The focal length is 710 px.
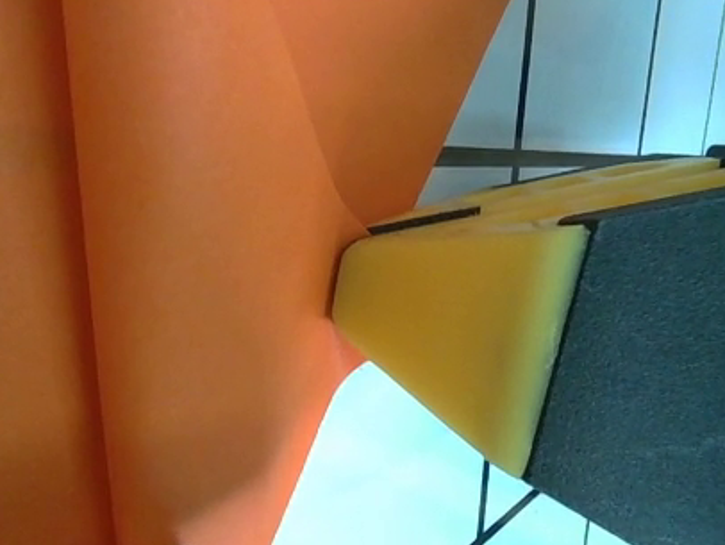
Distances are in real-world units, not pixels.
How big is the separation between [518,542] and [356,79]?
0.514 feet

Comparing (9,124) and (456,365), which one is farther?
(456,365)

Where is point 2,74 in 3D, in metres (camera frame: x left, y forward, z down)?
(0.036, 0.069, -0.020)

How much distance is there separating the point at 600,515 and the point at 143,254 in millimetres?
70

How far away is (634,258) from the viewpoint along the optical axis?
90 millimetres

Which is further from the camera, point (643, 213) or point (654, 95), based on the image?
point (654, 95)

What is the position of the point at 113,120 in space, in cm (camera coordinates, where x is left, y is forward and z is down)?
(2.7, 7.6, -1.6)

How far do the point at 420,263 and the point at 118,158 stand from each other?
0.045 m

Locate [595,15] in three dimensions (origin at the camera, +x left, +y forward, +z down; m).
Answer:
(-0.062, 0.196, -0.068)

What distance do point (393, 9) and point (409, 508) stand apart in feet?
0.330

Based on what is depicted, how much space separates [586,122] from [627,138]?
40mm

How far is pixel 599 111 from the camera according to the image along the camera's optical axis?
211mm

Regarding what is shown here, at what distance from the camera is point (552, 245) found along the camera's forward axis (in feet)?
0.295

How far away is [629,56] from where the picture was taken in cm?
22.5

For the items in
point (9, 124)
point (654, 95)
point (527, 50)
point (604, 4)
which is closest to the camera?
point (9, 124)

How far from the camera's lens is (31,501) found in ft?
0.253

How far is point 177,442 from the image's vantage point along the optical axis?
0.090 m

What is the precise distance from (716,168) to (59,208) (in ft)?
0.339

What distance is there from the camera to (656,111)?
0.849 feet

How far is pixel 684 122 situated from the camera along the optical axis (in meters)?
0.295

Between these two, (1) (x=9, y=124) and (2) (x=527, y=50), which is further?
(2) (x=527, y=50)

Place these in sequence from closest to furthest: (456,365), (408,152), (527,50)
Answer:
(456,365), (408,152), (527,50)

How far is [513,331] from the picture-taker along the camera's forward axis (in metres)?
0.093
